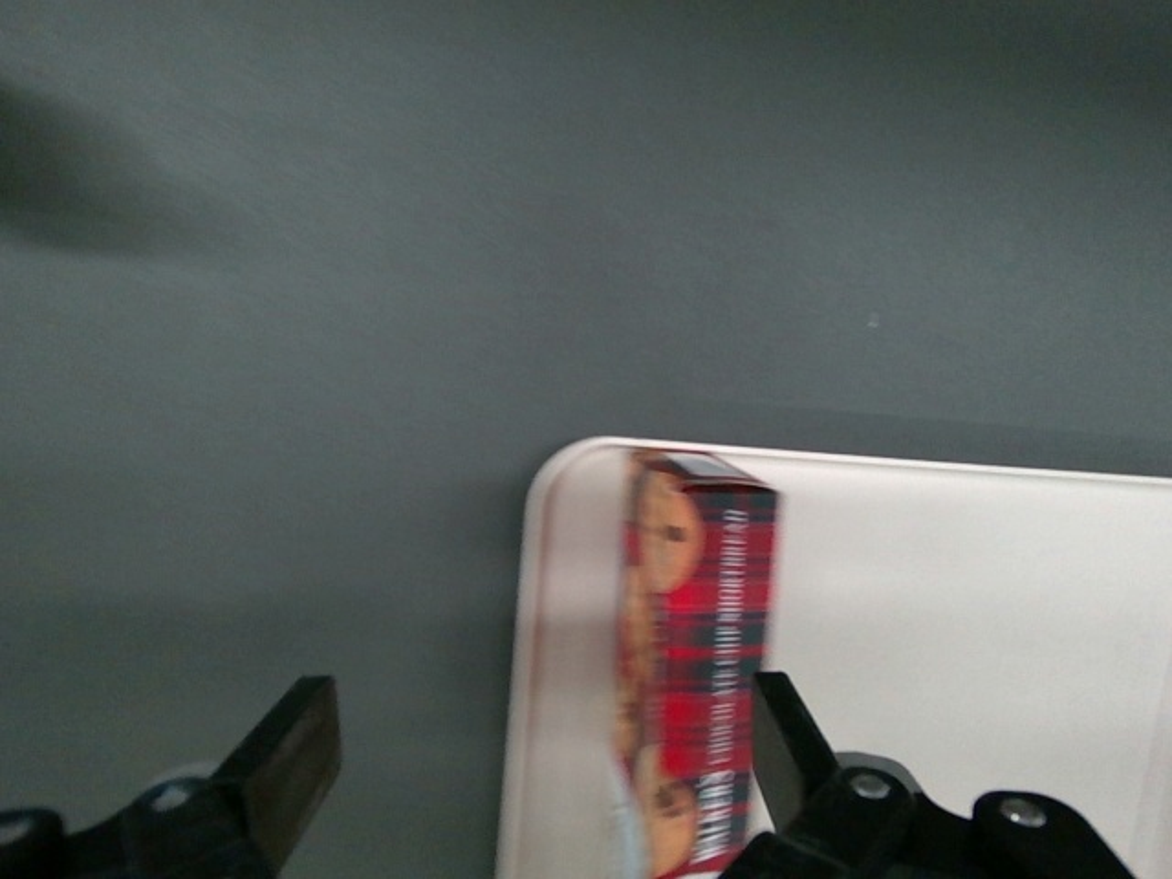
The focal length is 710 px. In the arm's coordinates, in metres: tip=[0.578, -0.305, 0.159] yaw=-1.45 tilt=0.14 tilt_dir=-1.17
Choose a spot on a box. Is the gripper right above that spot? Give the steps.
Box: pixel (700, 661)
Going straight down, the gripper lands at: (516, 540)
Error right in the picture ~ 0.051 m
Error up in the picture ~ -0.018 m
Picture right, in the arm's axes = (cos(yaw), sin(yaw)) = (cos(-1.45), sin(-1.45)) = (0.121, -0.993)
Picture up, in the arm's axes = (-sin(yaw), cos(yaw)) = (0.993, 0.121)
Move = error right * picture right + error up * picture up = 0.051 * (0.121, -0.993) + (-0.018) * (0.993, 0.121) = (-0.012, -0.053) m
Goal = tip + move = (0.578, -0.305) + (-0.012, -0.053) = (0.566, -0.358) m
Length of the move = sqrt((-0.012)**2 + (-0.053)**2) = 0.054 m
Lined up (within 0.02 m)? 0.054 >= 0.02, so no
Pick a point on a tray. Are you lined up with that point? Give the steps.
Tray: pixel (954, 603)
Going straight down, the gripper lands at: (516, 540)
Error right in the picture ~ 0.198 m
Error up in the picture ~ -0.041 m
Picture right, in the arm's axes = (cos(yaw), sin(yaw)) = (cos(-1.45), sin(-1.45)) = (0.121, -0.993)
Picture up, in the arm's axes = (-sin(yaw), cos(yaw)) = (0.993, 0.121)
Move = error right * picture right + error up * picture up = 0.198 * (0.121, -0.993) + (-0.041) * (0.993, 0.121) = (-0.017, -0.202) m
Goal = tip + move = (0.578, -0.305) + (-0.017, -0.202) = (0.561, -0.507) m
Length of the move = sqrt((-0.017)**2 + (-0.202)**2) = 0.203 m
Lined up (within 0.02 m)? 0.203 >= 0.02, so no
